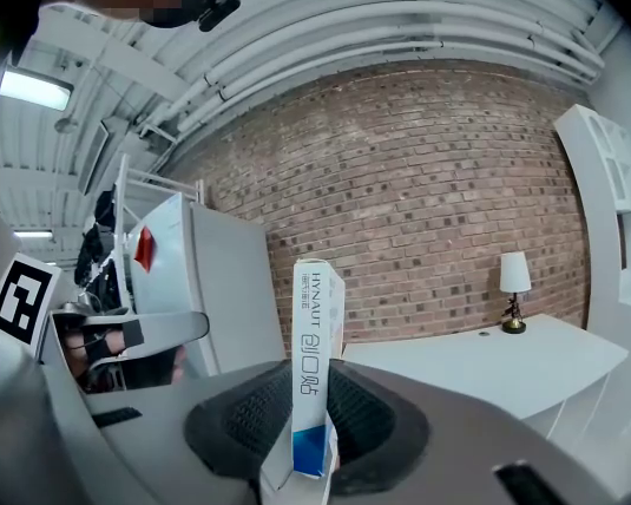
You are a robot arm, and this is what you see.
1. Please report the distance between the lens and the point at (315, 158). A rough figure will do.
1.00 metres
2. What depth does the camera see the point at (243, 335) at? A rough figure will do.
0.66 metres
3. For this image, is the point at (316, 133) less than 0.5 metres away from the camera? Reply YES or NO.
NO
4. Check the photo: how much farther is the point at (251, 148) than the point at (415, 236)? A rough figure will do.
0.30 metres
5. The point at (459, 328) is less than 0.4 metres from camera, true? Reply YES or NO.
NO
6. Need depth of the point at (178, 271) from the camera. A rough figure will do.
0.48 metres
